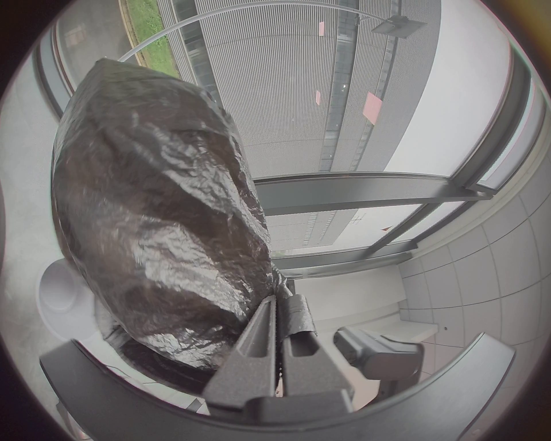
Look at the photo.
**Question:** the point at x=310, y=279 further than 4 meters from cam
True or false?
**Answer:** false

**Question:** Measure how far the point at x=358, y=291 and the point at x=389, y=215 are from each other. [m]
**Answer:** ~1.72 meters

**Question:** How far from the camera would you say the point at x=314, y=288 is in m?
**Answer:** ~2.18 meters

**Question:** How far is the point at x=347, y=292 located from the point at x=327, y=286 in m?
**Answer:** ~0.38 meters

